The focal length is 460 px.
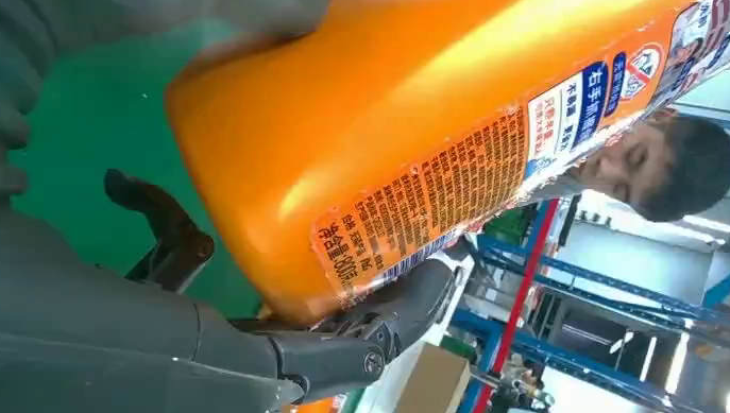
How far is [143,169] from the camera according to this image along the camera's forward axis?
306mm

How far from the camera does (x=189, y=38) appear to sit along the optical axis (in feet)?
1.015

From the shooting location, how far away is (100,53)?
0.260 meters

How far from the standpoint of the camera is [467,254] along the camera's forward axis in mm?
1222
